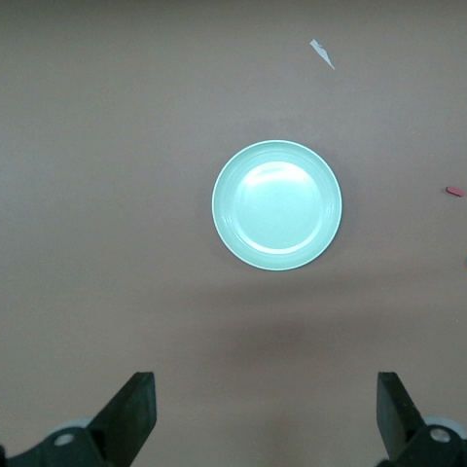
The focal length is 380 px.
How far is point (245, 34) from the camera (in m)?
0.57
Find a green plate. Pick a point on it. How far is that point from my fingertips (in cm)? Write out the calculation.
Where the fingertips would meet: pixel (267, 380), depth ≈ 16.4 cm
Green plate: pixel (276, 204), depth ≈ 59.1 cm
Ahead = object depth − fingertip depth = 59.1 − 16.4 = 42.7 cm
Right of the fingertips ≈ -1.2 cm
Down from the fingertips ≈ -11.4 cm
Distance = √(ahead² + right² + down²) = √(42.7² + (-1.2)² + (-11.4)²) = 44.2 cm
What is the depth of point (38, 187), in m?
0.60
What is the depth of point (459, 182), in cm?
59.0
